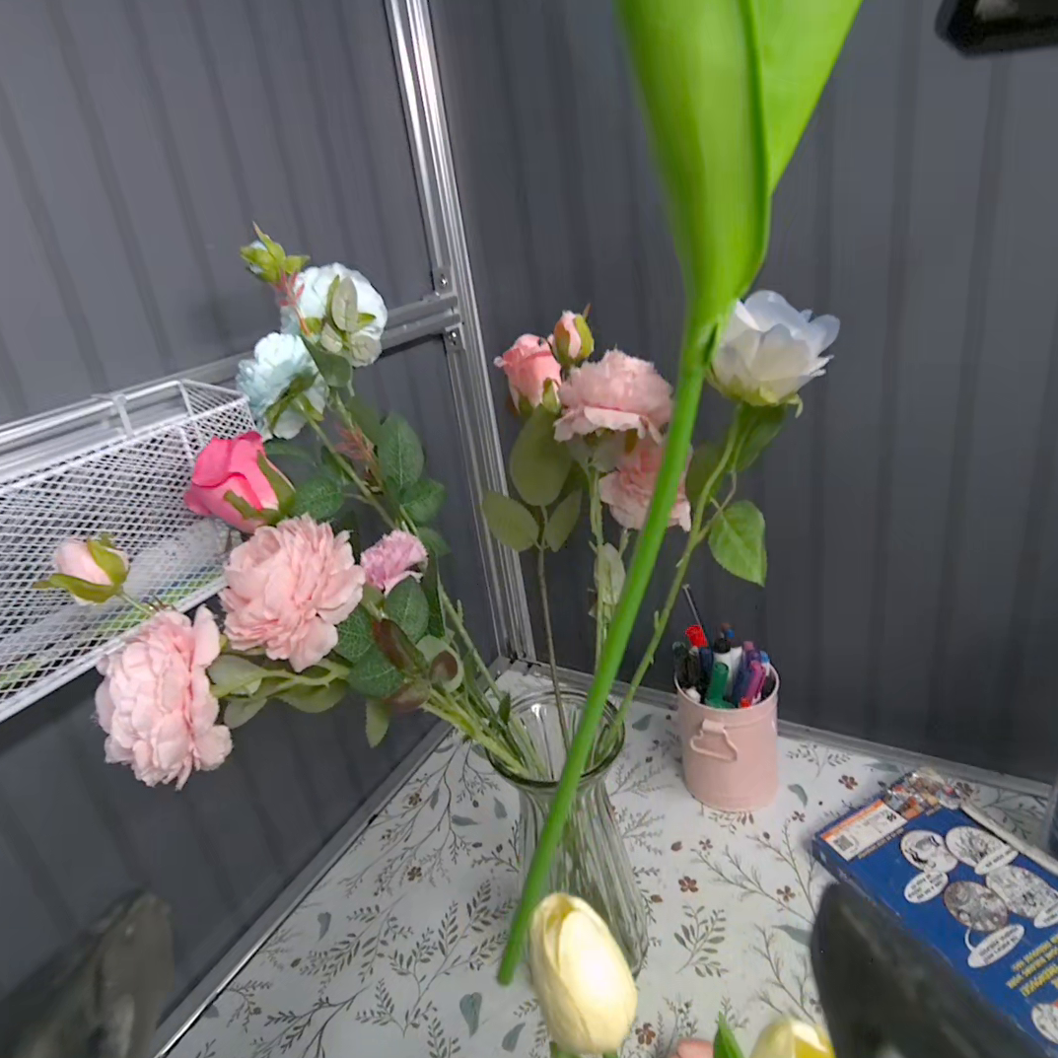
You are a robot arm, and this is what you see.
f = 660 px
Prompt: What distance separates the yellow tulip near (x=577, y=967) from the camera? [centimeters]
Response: 20.9 cm

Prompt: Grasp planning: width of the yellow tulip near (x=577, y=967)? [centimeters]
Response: 3.0 cm

